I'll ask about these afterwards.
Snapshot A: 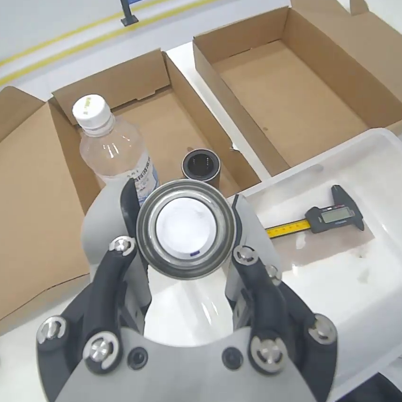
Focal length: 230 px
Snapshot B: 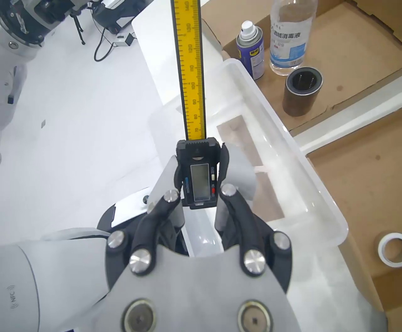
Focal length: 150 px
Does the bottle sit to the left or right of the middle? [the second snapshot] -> right
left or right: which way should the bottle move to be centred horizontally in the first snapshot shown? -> right
